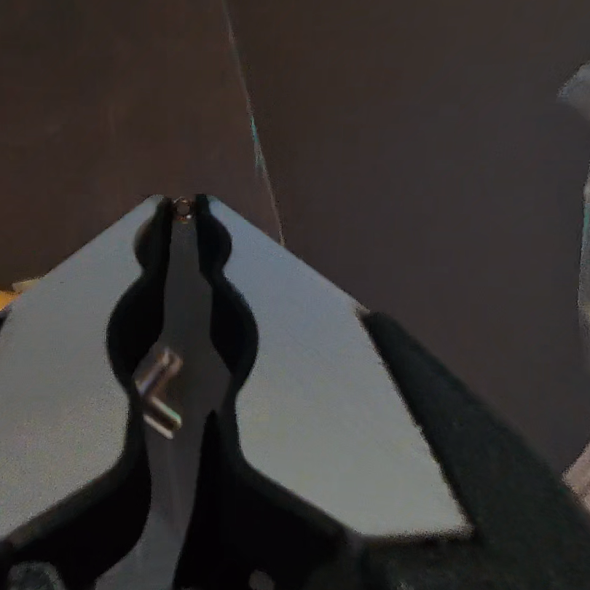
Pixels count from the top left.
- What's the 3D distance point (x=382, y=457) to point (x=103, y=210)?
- About 12.0cm
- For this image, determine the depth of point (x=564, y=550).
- About 7.0cm
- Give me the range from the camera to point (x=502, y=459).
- About 7.9cm
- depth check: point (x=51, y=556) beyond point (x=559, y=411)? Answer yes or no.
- No
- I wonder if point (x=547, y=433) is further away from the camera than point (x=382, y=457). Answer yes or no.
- Yes
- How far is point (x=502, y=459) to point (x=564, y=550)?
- About 1.2cm
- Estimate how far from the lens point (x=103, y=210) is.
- About 16.5cm
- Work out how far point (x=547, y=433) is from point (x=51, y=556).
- About 15.8cm
